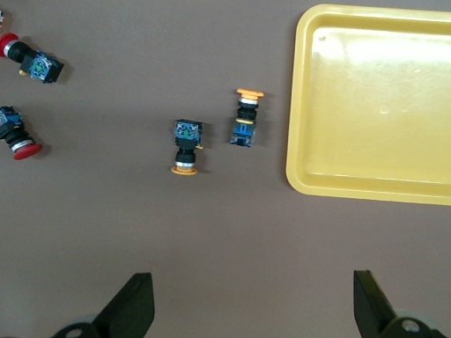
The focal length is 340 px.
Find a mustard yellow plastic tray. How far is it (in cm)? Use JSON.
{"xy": [413, 102], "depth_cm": 49.1}
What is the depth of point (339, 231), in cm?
54.1
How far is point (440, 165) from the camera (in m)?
0.510
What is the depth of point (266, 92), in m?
0.500
